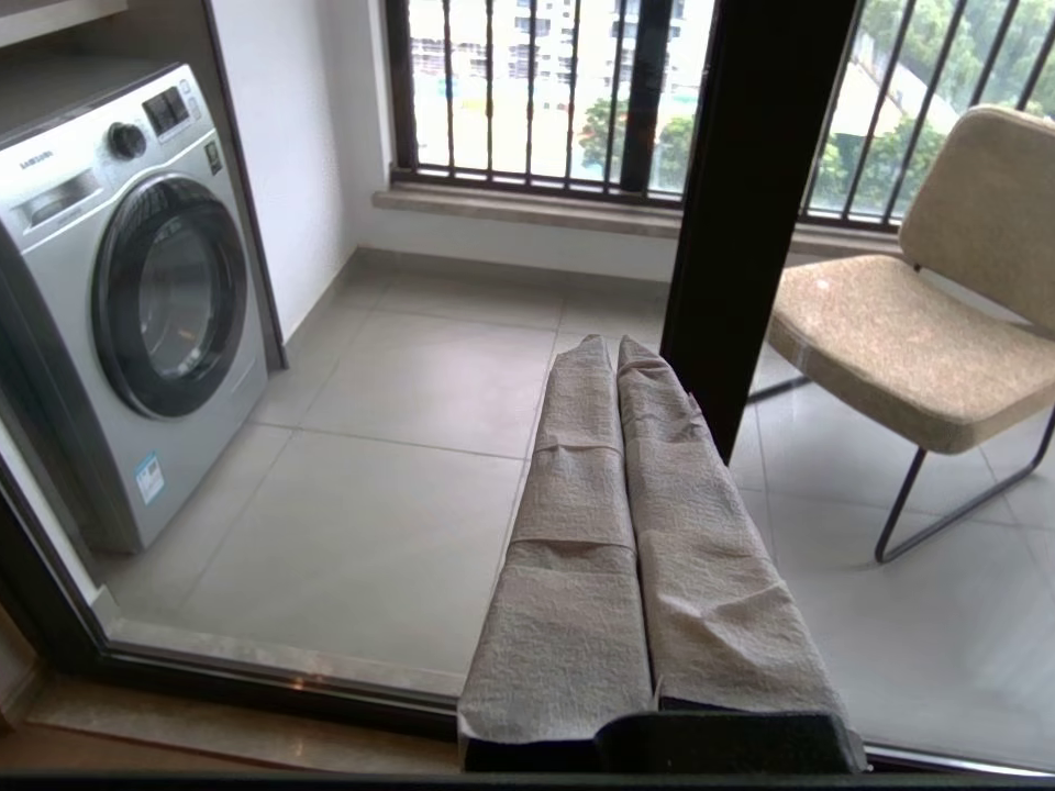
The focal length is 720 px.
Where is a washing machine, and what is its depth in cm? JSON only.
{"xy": [50, 160], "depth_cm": 107.2}
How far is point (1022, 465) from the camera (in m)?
1.77
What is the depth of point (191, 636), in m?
1.31
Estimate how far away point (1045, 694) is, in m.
1.32
